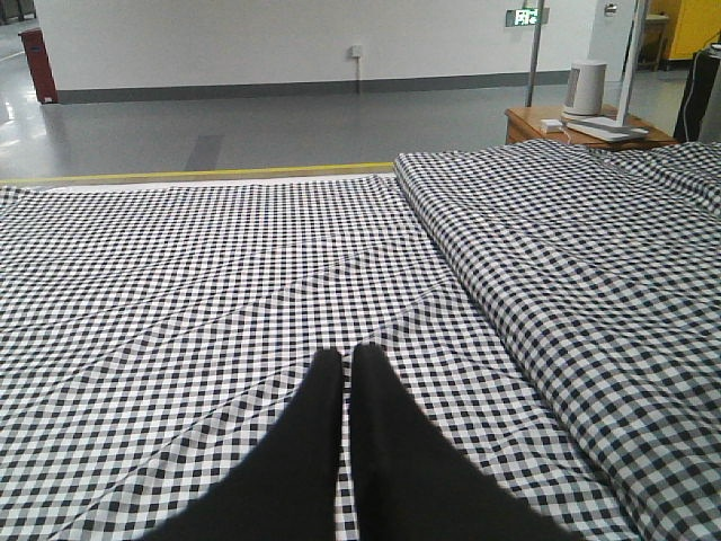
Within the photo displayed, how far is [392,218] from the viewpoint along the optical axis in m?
1.27

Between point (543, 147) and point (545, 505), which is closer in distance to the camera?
point (545, 505)

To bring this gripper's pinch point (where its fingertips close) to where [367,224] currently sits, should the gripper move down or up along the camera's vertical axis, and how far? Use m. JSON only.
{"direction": "up", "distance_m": 0.080}

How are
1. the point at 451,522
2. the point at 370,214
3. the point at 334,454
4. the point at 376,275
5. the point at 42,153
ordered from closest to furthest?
the point at 451,522, the point at 334,454, the point at 376,275, the point at 370,214, the point at 42,153

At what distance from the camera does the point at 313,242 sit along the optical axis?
116.5 centimetres

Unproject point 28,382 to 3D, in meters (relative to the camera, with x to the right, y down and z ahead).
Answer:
(-0.454, 0.191, 0.797)

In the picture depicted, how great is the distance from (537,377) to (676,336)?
0.18m

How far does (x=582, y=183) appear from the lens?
1.19m

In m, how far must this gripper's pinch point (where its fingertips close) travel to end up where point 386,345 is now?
0.74

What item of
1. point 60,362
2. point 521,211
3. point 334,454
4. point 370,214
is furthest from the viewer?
point 370,214

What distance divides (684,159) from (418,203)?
0.75m

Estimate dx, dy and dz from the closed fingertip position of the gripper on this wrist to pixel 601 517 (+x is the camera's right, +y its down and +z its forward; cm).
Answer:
(26.1, 25.1, 46.5)

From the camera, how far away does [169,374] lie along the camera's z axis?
0.80 meters

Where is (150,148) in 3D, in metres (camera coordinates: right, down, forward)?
(-1.262, -0.631, 3.557)

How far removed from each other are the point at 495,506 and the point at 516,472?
0.64 m

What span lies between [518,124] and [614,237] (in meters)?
1.16

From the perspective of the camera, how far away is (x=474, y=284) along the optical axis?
931 millimetres

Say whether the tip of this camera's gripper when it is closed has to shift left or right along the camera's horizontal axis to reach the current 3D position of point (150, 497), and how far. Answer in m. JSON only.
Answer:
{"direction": "left", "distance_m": 0.218}

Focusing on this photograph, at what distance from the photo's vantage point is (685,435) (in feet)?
1.87

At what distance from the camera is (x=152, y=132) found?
12.723 ft

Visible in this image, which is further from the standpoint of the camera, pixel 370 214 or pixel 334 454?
pixel 370 214

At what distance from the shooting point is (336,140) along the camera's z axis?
11.903 feet

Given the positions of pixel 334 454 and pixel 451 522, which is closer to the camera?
pixel 451 522

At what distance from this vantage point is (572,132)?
5.972 feet

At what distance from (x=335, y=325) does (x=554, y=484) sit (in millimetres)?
401

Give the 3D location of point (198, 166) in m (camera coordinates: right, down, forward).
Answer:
(-0.867, -0.469, 3.221)
